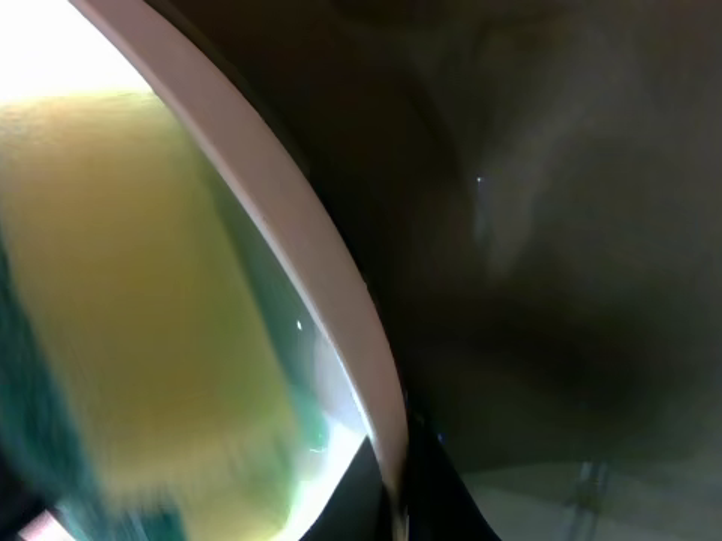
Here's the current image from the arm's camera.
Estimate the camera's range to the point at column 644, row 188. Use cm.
6 centimetres.

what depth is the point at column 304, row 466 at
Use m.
0.13 metres.

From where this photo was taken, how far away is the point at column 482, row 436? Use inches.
4 inches.

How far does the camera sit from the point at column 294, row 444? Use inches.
5 inches.

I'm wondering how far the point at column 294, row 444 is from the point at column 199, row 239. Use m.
0.06 metres.

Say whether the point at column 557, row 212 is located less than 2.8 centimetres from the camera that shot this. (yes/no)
No.

